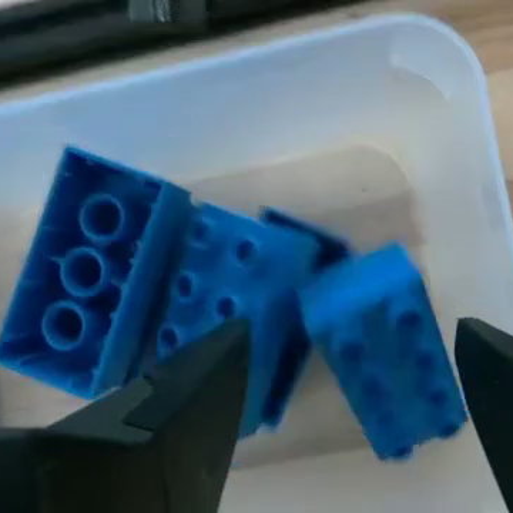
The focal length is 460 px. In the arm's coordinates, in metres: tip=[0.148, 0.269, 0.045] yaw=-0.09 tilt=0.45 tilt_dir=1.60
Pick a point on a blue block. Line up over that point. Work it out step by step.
Blue block: pixel (381, 349)
Where the gripper would land: (361, 339)
Error right in the picture ≈ 0.005 m
Error up in the picture ≈ -0.003 m
Picture right, in the arm's axes = (cos(yaw), sin(yaw)) = (cos(-0.09), sin(-0.09)) = (0.996, -0.090)
Picture up, in the arm's axes = (-sin(yaw), cos(yaw)) = (0.090, 0.996)
Move = error right × picture right + error up × picture up = 0.005 × (0.996, -0.090) + (-0.003) × (0.090, 0.996) = (0.005, -0.003) m
Target = tip + move = (0.148, 0.269) + (0.005, -0.003) = (0.153, 0.266) m
Distance to move = √(0.005² + (-0.003)²) = 0.006 m
Already lined up (within 0.02 m)? 0.006 < 0.02, so yes
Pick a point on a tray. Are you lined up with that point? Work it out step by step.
Tray: pixel (459, 170)
Where the gripper would land: (361, 339)
Error right in the picture ≈ 0.038 m
Error up in the picture ≈ 0.057 m
Picture right, in the arm's axes = (cos(yaw), sin(yaw)) = (cos(-0.09), sin(-0.09)) = (0.996, -0.090)
Picture up, in the arm's axes = (-sin(yaw), cos(yaw)) = (0.090, 0.996)
Move = error right × picture right + error up × picture up = 0.038 × (0.996, -0.090) + 0.057 × (0.090, 0.996) = (0.043, 0.053) m
Target = tip + move = (0.148, 0.269) + (0.043, 0.053) = (0.191, 0.322) m
Distance to move = √(0.043² + 0.053²) = 0.068 m
Lined up (within 0.02 m)? 0.068 ≥ 0.02, so no
